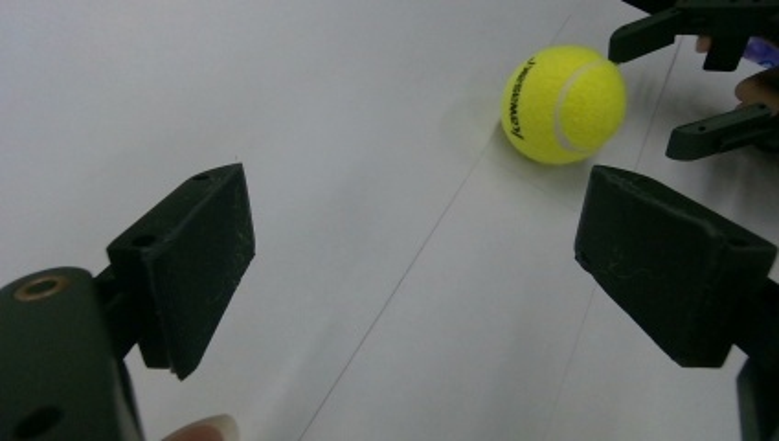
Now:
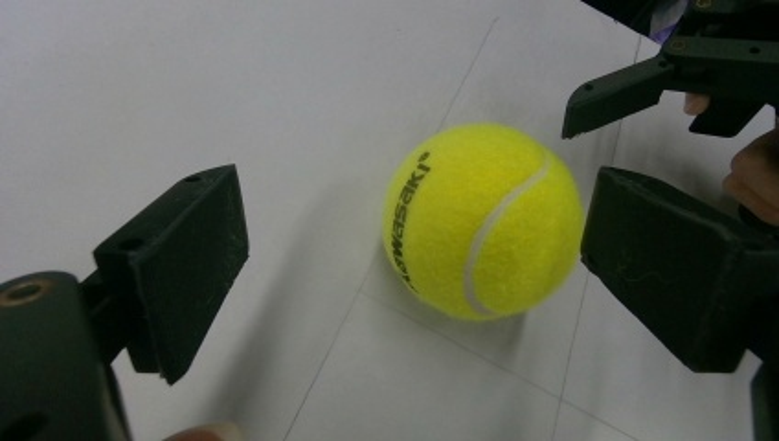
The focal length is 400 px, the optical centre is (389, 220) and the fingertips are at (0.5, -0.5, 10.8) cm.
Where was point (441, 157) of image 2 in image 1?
[541, 57]
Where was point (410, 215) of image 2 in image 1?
[523, 87]
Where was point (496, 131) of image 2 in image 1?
[573, 47]
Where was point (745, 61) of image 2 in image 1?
[729, 8]
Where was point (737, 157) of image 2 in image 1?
[739, 87]
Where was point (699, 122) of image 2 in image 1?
[708, 60]
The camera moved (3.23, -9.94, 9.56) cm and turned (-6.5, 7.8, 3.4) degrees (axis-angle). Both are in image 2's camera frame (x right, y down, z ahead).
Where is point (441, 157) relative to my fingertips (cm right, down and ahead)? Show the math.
In image 1: (541, 57)
Lens distortion: small
Corrected for the turn = (541, 57) rotated by (6.5, -7.8, -3.4) degrees = (477, 2)
Parallax in y = 2 - 157 = -155 px
Pixels from centre = 2 - 220 = -218 px
Depth = (focal length * move down - pixels from centre * move ahead) / parallax = (400 * (-9.94) - (-218) * 9.56) / (-155) = (-3976 - (-2084.08)) / (-155) = -1891.92 / (-155) = 12.2 cm
Right of the camera = (x - centre x) * depth / focal length = (441 - 389) * 12.2 / 400 = 1.6 cm
Down from the camera = (y - centre y) * depth / focal length = (157 - 220) * 12.2 / 400 = -1.9 cm
From the fingertips = (right, down, depth) - fingertips = (1.6, -1.9, 12.2) - (0.5, -0.5, 10.8) = (1.1, -1.4, 1.4) cm
Would closing now pinch that exact spot? no
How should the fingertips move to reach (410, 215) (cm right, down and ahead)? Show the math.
In image 1: (523, 87)
Lens distortion: small
Corrected for the turn = (523, 87) rotated by (6.5, -7.8, -3.4) degrees = (460, 34)
Parallax in y = 34 - 215 = -181 px
Pixels from centre = 34 - 220 = -186 px
Depth = (focal length * move down - pixels from centre * move ahead) / parallax = (400 * (-9.94) - (-186) * 9.56) / (-181) = (-3976 - (-1778.16)) / (-181) = -2197.84 / (-181) = 12.1 cm
Right of the camera = (x - centre x) * depth / focal length = (410 - 389) * 12.1 / 400 = 0.6 cm
Down from the camera = (y - centre y) * depth / focal length = (215 - 220) * 12.1 / 400 = -0.2 cm
From the fingertips = (right, down, depth) - fingertips = (0.6, -0.2, 12.1) - (0.5, -0.5, 10.8) = (0.1, 0.3, 1.3) cm
Would closing now pinch that exact spot? maybe
